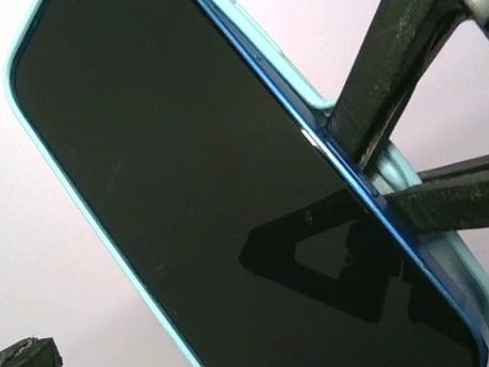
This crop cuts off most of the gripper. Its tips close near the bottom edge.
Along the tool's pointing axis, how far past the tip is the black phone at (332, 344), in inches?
0.5 inches
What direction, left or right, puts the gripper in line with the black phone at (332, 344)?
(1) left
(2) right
2
